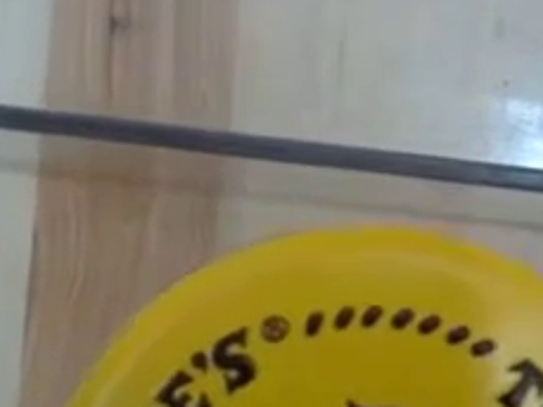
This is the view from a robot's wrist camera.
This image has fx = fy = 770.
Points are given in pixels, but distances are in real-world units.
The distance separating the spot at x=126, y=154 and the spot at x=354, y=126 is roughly 1.9 inches.
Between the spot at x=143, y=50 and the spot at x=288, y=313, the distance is 4.8 inches.
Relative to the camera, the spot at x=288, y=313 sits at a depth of 2.1 inches.
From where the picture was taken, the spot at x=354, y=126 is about 6.5 inches away.
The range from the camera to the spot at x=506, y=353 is 2.1 inches.
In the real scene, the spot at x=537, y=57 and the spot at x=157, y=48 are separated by 3.2 inches, point to point.
